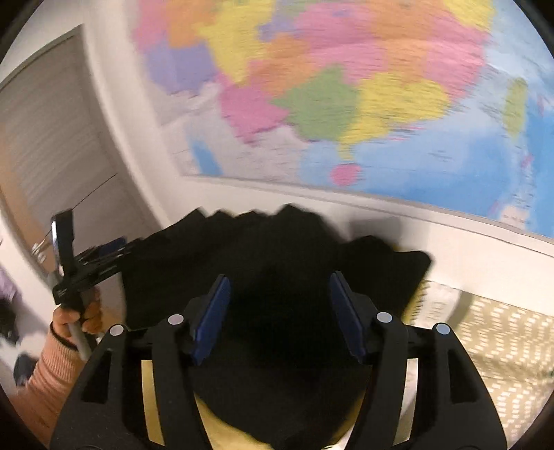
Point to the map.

346,104

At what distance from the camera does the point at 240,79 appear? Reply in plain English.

From the viewpoint of this photo, the point at 240,79 is 22 cm away.

